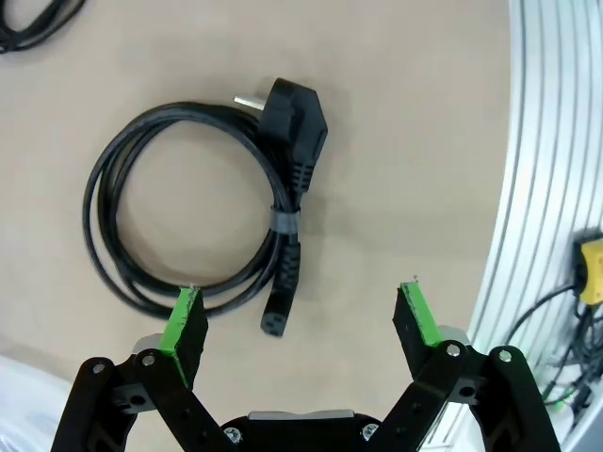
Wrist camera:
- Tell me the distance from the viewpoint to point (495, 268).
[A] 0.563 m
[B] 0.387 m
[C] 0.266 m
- B
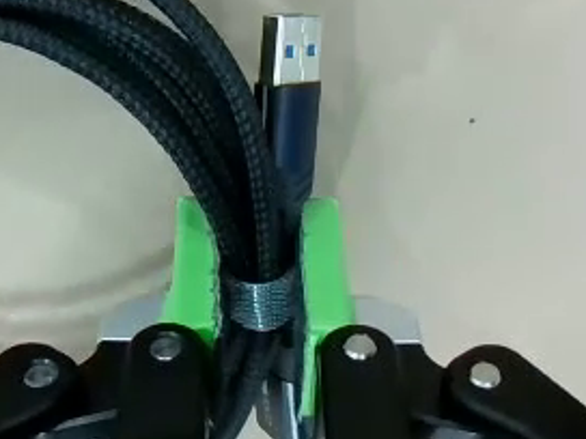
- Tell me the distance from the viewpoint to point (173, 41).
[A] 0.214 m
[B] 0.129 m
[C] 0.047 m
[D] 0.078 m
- B
